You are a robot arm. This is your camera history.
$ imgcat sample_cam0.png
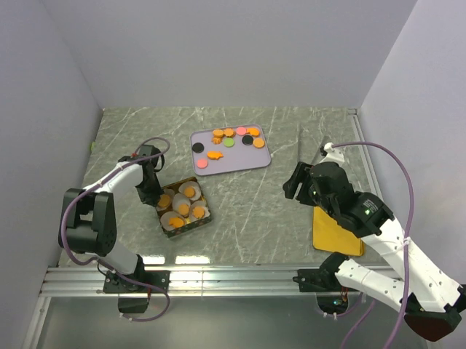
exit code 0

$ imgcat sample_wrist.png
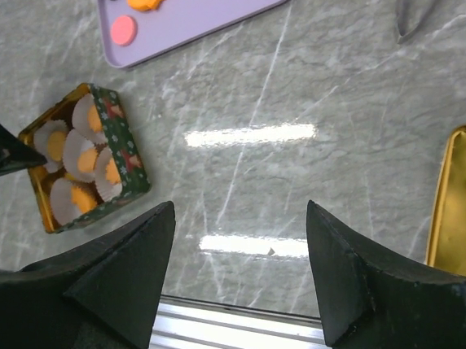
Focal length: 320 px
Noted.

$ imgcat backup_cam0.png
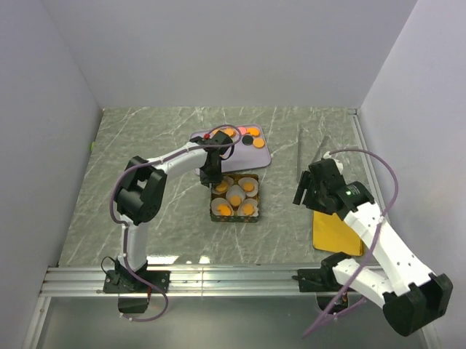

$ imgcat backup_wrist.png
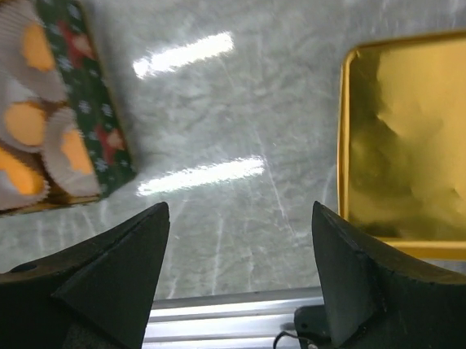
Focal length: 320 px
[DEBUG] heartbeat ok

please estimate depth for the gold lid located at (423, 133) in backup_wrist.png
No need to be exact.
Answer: About 0.24 m
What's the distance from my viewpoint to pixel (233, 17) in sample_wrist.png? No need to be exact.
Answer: About 0.41 m
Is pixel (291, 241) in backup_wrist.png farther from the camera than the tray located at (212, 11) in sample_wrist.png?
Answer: No
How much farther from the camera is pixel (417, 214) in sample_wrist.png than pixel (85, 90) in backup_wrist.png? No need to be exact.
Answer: 0.05 m
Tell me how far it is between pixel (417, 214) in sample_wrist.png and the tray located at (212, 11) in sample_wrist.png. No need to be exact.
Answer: About 0.35 m
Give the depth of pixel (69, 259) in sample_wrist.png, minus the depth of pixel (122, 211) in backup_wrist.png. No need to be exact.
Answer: -0.25 m
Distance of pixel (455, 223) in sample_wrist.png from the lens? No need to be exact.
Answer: About 0.30 m
